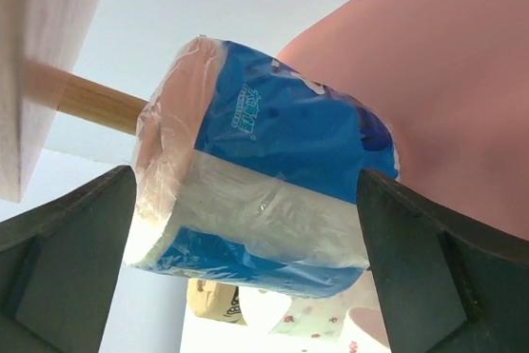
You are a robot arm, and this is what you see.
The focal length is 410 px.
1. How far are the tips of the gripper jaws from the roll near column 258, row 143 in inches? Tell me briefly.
0.6 inches, roughly.
